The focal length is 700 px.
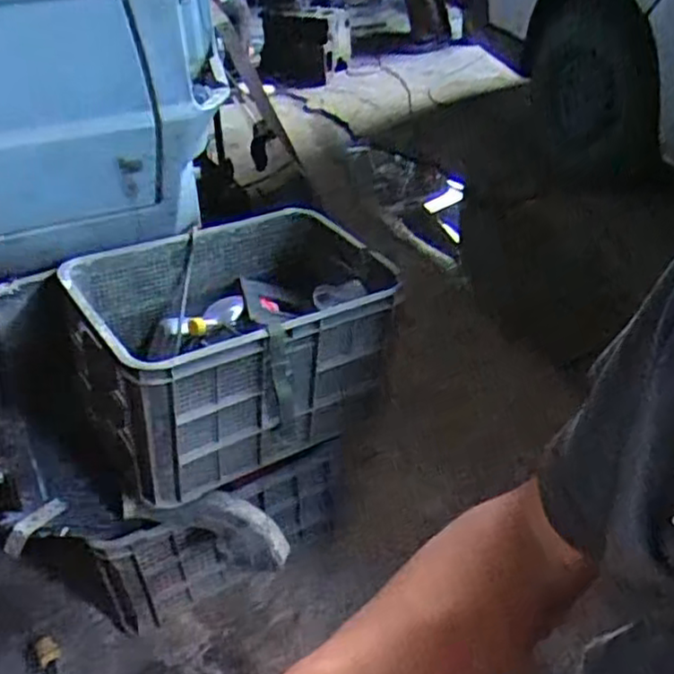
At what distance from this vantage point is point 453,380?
203.1 centimetres

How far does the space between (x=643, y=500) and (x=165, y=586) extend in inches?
50.63

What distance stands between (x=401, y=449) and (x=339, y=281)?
1.978 ft

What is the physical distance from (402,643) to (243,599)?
122.1cm

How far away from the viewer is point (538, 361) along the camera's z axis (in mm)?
2210

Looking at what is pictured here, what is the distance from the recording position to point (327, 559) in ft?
5.126

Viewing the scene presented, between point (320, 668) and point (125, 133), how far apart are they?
106.5 centimetres

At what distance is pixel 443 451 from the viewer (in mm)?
1838

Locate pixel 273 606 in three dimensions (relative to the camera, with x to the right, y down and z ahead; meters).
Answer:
(-0.134, 0.569, 1.478)

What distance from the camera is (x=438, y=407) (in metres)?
1.962

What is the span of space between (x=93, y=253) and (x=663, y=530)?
3.978 feet

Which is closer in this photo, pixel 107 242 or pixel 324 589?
pixel 107 242

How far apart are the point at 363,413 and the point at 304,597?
428mm

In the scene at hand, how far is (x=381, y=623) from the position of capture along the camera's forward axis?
0.350 meters

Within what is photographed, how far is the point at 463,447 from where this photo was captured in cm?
187.1

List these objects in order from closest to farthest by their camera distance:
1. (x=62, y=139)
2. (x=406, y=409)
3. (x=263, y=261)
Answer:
(x=62, y=139) → (x=263, y=261) → (x=406, y=409)

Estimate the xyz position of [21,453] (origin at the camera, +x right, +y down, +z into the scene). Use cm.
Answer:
(-57.0, 21.0, 126.5)

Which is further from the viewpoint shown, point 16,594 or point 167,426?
point 16,594

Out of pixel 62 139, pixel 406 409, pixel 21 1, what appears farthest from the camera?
pixel 406 409

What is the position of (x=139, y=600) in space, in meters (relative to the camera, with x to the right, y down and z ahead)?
(-0.391, 0.522, 1.383)

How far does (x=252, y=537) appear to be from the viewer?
1.222m

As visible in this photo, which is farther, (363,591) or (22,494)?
(363,591)

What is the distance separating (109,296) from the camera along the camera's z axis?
1.338 m
